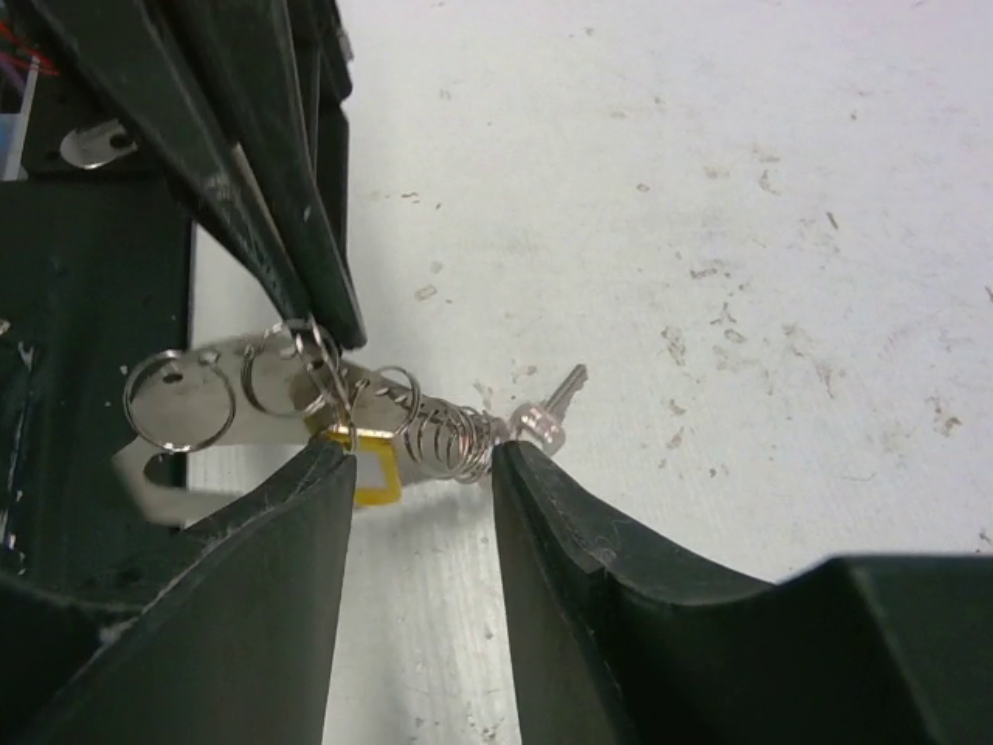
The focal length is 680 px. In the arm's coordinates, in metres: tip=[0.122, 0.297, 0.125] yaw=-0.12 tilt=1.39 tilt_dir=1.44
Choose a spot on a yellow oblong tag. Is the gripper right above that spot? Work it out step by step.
Yellow oblong tag: pixel (371, 478)
Going straight down, the gripper lands at: (395, 581)
Offset right in the picture ≈ -0.011 m
Offset up in the picture ≈ 0.000 m
Picture right, in the arm's axes = (cos(yaw), sin(yaw)) = (cos(-0.12), sin(-0.12)) = (0.993, -0.120)
Picture up, in the arm's axes = (-sin(yaw), cos(yaw)) = (0.120, 0.993)
Move = offset right · picture right + offset up · picture up = -0.011 · (0.993, -0.120) + 0.000 · (0.120, 0.993) = (-0.011, 0.001) m
Goal = tip + move = (0.122, 0.297) + (-0.011, 0.001) = (0.111, 0.298) m
Length of the move = √((-0.011)² + 0.001²) = 0.011 m
Lined up (within 0.02 m)? 0.011 < 0.02, so yes
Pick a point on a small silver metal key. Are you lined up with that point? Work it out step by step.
Small silver metal key: pixel (551, 412)
Going straight down, the gripper lands at: (395, 581)
Offset right in the picture ≈ 0.067 m
Offset up in the picture ≈ 0.074 m
Picture right, in the arm's axes = (cos(yaw), sin(yaw)) = (cos(-0.12), sin(-0.12)) = (0.993, -0.120)
Picture up, in the arm's axes = (-sin(yaw), cos(yaw)) = (0.120, 0.993)
Move = offset right · picture right + offset up · picture up = 0.067 · (0.993, -0.120) + 0.074 · (0.120, 0.993) = (0.075, 0.065) m
Goal = tip + move = (0.122, 0.297) + (0.075, 0.065) = (0.197, 0.362) m
Length of the move = √(0.075² + 0.065²) = 0.099 m
Lined up (within 0.02 m)? 0.099 ≥ 0.02, so no
